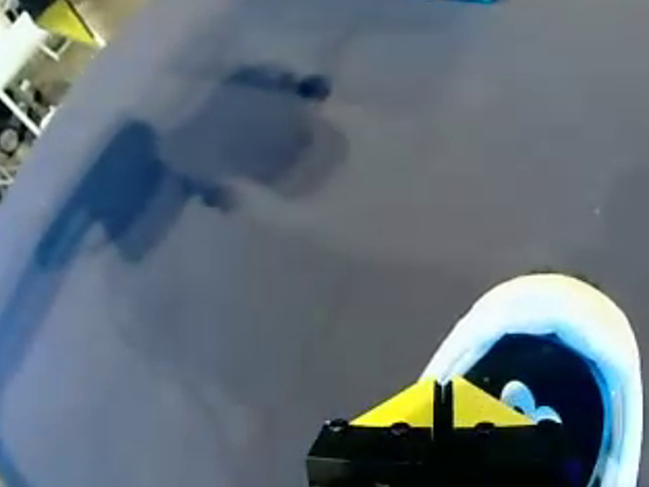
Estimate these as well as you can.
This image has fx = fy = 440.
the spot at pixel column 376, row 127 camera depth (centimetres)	30
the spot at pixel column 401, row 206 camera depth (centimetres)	27
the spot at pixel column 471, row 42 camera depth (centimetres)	31
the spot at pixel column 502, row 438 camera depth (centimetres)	8
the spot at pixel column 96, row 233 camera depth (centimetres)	39
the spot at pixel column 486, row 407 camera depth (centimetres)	10
